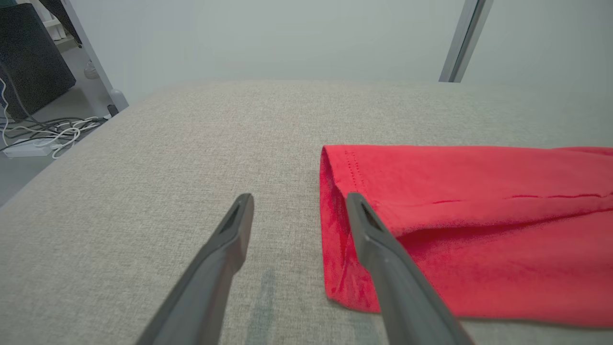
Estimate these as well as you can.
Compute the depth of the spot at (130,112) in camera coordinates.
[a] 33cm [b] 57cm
[a] 33cm
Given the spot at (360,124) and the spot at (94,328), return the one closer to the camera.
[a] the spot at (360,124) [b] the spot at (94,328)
[b] the spot at (94,328)
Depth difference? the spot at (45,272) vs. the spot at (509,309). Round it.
3cm
